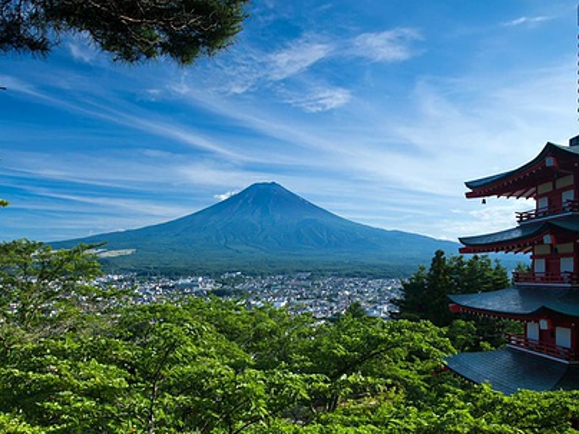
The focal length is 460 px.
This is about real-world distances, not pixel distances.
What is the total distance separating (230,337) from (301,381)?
34.3 feet

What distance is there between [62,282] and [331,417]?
12905 mm

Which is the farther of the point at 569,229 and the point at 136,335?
the point at 136,335

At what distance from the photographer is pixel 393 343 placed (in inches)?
418

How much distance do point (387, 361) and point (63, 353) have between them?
23.2 feet

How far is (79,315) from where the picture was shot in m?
15.8

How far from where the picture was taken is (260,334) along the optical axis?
631 inches

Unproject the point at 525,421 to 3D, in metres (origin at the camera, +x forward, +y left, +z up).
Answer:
(6.02, -3.21, -2.79)

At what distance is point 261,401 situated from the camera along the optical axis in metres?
5.81

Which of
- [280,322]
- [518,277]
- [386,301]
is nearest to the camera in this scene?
[518,277]

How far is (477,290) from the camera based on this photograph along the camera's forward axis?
28890mm

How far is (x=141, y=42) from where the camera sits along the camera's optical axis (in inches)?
235

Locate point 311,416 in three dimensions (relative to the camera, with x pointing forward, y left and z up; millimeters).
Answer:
(9140, -466, -3906)

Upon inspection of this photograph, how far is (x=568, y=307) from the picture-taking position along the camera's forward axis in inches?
376

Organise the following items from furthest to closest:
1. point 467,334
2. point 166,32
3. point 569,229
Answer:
point 467,334 > point 569,229 > point 166,32

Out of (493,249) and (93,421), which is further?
(493,249)

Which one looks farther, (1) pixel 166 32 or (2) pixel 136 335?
(2) pixel 136 335

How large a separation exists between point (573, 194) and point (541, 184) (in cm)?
170

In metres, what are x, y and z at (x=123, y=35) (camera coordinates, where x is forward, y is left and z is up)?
(5.95, 2.01, 2.24)

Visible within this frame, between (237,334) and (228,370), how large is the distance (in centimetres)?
997

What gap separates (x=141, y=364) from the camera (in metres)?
7.68

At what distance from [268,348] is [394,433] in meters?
9.37

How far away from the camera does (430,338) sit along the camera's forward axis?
11272mm
